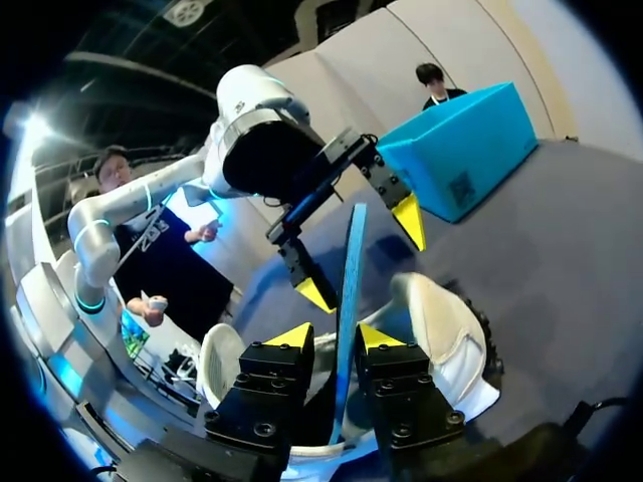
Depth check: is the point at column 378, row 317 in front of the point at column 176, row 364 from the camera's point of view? Yep
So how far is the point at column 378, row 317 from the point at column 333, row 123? About 5.5 feet
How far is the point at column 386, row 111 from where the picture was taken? About 4.9 feet
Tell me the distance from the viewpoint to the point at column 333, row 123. About 4.8 feet
